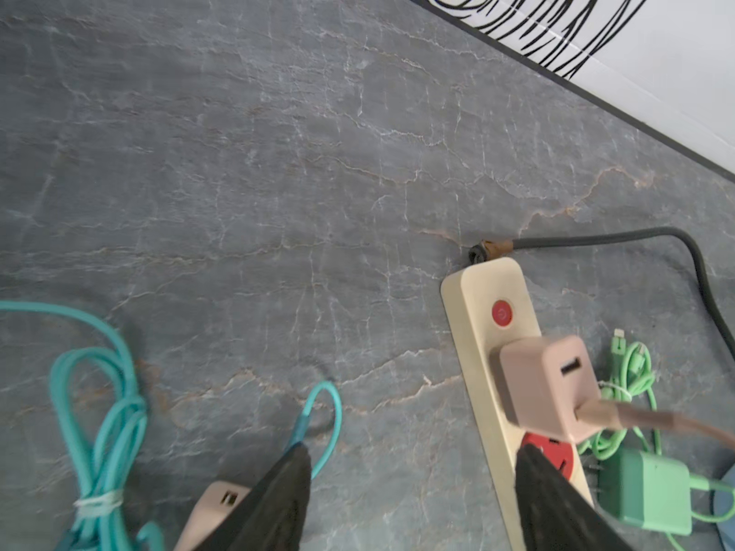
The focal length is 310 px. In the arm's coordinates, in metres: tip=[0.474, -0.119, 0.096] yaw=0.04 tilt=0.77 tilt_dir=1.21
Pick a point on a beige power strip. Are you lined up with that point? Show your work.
Beige power strip: pixel (492, 318)
Where the gripper would land if lowered vertically: (359, 407)
Gap right in the image ≈ 0.072 m
Gap up in the image ≈ 0.047 m
Image right, in the arm's axes = (cos(yaw), sin(yaw)) = (cos(0.04), sin(0.04)) = (0.999, 0.040)
Image up, in the arm's axes = (-sin(yaw), cos(yaw)) = (-0.040, 0.999)
Move = gap right × image right + gap up × image up = 0.072 × (0.999, 0.040) + 0.047 × (-0.040, 0.999) = (0.070, 0.050) m
New position = tip + move = (0.474, -0.119) + (0.070, 0.050) = (0.544, -0.069) m
Length of the move = √(0.070² + 0.050²) = 0.086 m
Lined up (within 0.02 m)? 0.086 ≥ 0.02, so no
